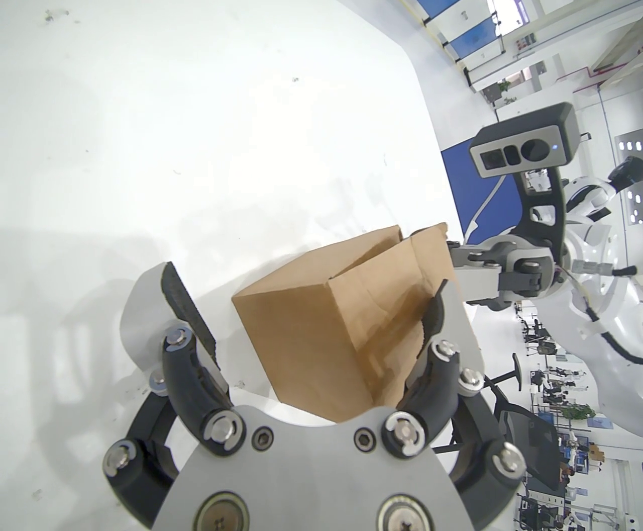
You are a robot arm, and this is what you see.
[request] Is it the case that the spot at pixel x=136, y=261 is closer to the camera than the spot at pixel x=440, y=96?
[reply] yes
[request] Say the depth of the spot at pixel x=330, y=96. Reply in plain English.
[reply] About 25.8 cm from the camera.
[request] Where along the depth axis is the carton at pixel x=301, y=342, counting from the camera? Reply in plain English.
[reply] About 11.6 cm from the camera.
